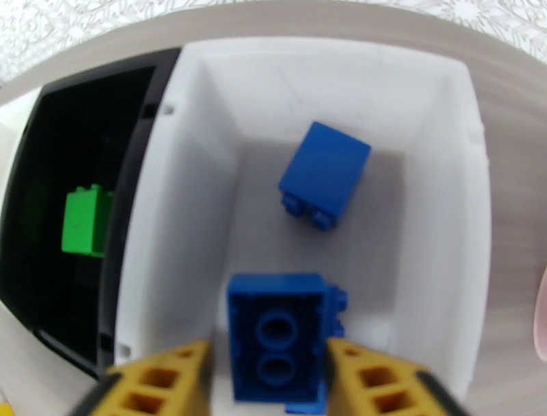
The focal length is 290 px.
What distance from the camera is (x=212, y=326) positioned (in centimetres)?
14.8

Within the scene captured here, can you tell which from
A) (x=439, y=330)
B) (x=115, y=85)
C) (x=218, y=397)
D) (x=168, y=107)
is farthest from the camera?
(x=218, y=397)

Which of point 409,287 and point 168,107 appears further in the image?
point 409,287

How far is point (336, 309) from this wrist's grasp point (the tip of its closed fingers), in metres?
0.028

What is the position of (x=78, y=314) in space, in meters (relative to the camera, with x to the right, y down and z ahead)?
(-0.147, 0.080, 0.168)

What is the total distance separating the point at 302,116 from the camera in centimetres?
13.6

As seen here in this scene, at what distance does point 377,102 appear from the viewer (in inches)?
4.48

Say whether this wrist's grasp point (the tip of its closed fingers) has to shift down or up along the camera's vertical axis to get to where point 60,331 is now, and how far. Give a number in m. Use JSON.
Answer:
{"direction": "down", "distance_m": 0.033}

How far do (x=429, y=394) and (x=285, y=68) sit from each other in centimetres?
12.0

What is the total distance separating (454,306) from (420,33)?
214mm

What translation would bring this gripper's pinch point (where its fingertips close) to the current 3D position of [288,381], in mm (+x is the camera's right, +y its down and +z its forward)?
(5, 17, 5)

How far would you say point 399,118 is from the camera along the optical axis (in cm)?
12.0

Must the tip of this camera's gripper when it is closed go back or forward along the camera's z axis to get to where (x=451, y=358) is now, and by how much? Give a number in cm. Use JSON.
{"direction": "back", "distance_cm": 2.6}

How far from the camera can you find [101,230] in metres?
0.152

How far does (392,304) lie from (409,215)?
4.9 cm

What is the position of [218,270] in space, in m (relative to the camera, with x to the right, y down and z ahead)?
(-0.028, 0.033, 0.151)

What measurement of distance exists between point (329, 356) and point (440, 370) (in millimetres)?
39

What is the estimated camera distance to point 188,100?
0.100 metres

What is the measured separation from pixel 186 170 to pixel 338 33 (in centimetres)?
16.7

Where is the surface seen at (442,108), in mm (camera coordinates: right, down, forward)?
(68, -40, 92)

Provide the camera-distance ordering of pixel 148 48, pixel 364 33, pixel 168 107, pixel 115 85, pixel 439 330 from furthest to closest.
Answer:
pixel 148 48 → pixel 364 33 → pixel 115 85 → pixel 168 107 → pixel 439 330

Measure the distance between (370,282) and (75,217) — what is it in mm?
180

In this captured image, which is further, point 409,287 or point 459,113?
point 409,287

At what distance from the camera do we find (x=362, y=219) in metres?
0.151

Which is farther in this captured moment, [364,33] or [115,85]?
[364,33]

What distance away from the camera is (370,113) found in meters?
0.123

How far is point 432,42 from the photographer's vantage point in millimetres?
170
